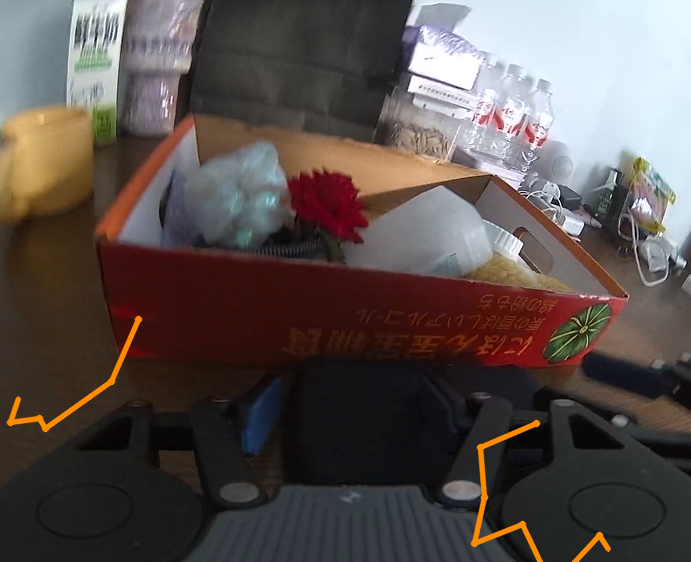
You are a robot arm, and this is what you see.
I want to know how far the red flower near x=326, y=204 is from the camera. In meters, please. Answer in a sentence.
It's roughly 0.226 metres from the lens.
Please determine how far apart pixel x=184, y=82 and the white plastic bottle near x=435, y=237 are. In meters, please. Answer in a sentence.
The distance is about 0.432 metres.
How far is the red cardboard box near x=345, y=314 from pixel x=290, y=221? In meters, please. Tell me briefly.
~0.078 metres
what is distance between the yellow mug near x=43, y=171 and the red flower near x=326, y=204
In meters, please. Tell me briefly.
0.238 metres
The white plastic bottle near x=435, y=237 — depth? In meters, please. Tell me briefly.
0.220 metres.
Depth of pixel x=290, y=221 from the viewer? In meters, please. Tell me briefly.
Roughly 0.223 metres from the viewpoint.
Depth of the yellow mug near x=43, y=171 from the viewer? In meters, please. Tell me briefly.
Close to 0.228 metres.
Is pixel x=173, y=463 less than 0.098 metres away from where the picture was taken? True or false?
False.
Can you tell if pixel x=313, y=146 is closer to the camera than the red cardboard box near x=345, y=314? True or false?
False.
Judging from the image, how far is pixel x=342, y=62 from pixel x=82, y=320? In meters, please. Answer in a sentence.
My estimate is 0.419 metres.
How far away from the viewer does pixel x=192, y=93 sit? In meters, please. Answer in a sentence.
It's roughly 0.429 metres from the lens.
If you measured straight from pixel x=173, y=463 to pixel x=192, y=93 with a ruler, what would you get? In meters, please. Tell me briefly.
About 0.456 metres, straight-line.
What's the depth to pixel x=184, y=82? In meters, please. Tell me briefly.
About 0.443 metres.
